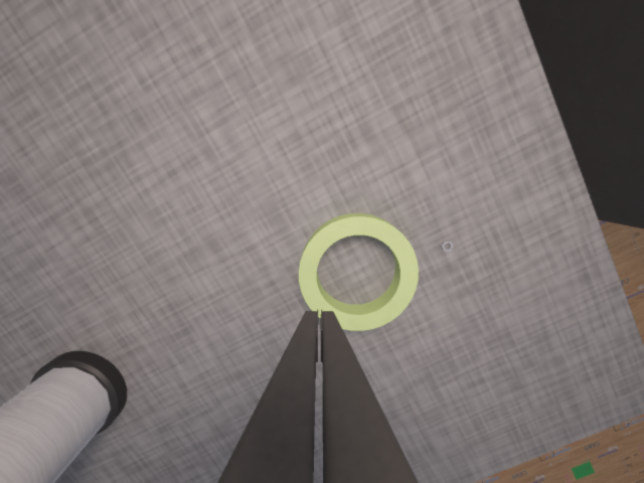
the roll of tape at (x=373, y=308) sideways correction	Right 51 mm.
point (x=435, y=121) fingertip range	229 mm.
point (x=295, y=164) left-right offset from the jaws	Left 22 mm.
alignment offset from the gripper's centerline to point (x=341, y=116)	Right 19 mm / up 103 mm.
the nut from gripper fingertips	212 mm.
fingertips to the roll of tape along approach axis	157 mm.
